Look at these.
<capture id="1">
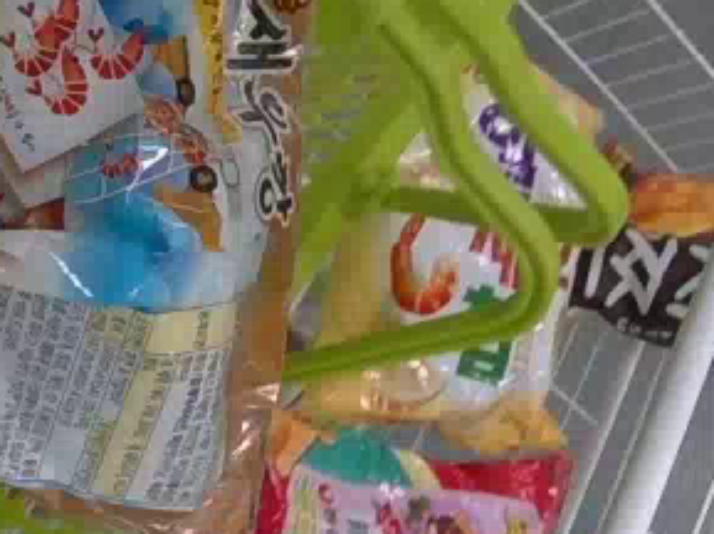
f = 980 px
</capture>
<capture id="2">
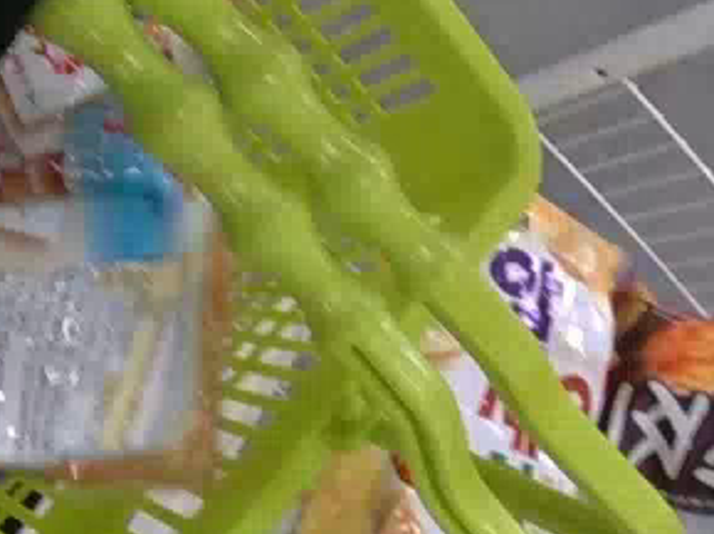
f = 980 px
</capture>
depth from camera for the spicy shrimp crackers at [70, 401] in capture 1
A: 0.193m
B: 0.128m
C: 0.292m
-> A
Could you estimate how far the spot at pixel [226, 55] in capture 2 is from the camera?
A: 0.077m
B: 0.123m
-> B
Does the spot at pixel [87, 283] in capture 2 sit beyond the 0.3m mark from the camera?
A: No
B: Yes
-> A
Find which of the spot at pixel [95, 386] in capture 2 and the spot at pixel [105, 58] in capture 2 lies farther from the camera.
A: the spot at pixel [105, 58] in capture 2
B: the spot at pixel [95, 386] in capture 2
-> B
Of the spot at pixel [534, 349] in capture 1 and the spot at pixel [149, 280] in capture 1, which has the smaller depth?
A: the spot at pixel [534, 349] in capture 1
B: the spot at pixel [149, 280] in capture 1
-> B
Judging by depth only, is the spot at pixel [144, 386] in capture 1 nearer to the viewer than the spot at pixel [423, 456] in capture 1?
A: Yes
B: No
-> A
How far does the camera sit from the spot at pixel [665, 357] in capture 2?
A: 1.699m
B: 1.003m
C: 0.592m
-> C
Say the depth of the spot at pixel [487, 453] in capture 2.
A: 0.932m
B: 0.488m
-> B
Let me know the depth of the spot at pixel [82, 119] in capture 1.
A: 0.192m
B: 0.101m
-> A
